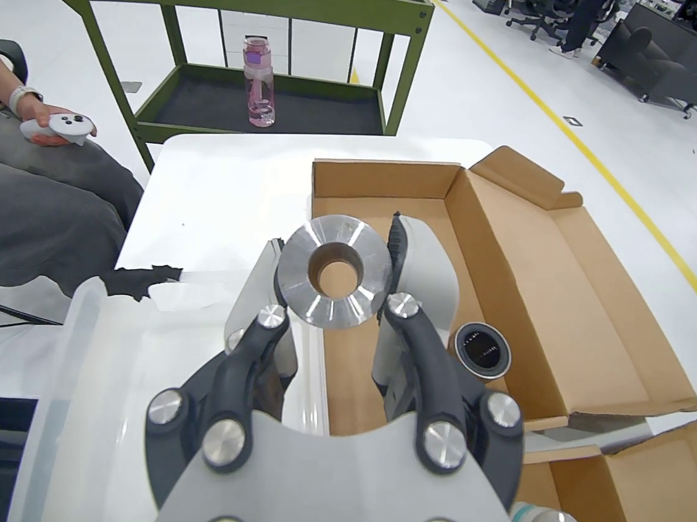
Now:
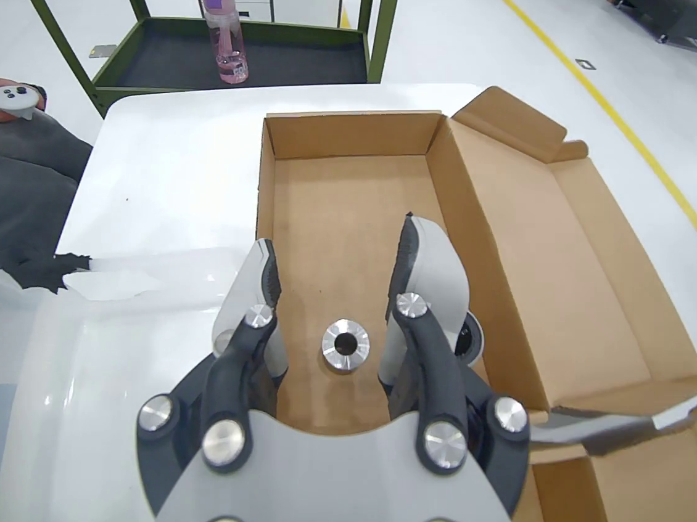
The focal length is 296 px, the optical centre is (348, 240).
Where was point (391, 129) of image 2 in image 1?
[418, 176]
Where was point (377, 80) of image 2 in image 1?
[394, 133]
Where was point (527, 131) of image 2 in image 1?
[531, 182]
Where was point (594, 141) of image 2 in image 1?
[586, 191]
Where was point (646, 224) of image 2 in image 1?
[636, 268]
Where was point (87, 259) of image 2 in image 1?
[180, 270]
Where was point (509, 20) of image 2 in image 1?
[502, 80]
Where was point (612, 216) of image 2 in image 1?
[607, 257]
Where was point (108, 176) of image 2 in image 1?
[165, 204]
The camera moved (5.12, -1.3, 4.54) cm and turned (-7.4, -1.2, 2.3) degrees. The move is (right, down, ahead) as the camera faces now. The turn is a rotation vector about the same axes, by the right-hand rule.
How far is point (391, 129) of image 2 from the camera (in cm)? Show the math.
Same point in image 1: (418, 176)
Lens distortion: small
Corrected for the turn = (418, 176) rotated by (7.4, 1.2, -2.3) degrees = (424, 131)
Disparity in x = 424 - 391 = 33 px
Pixels from centre = 424 - 348 = 76 px
Depth = (focal length * move right - pixels from centre * move ahead) / disparity = (296 * 5.12 - 76 * 4.54) / 33 = (1515.52 - 345.04) / 33 = 1170.48 / 33 = 35.5 cm
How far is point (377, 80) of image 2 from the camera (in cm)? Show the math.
Same point in image 1: (394, 133)
Lens distortion: small
Corrected for the turn = (394, 133) rotated by (7.4, 1.2, -2.3) degrees = (398, 85)
Disparity in x = 398 - 377 = 21 px
Pixels from centre = 398 - 348 = 50 px
Depth = (focal length * move right - pixels from centre * move ahead) / disparity = (296 * 5.12 - 50 * 4.54) / 21 = (1515.52 - 227) / 21 = 1288.52 / 21 = 61.4 cm
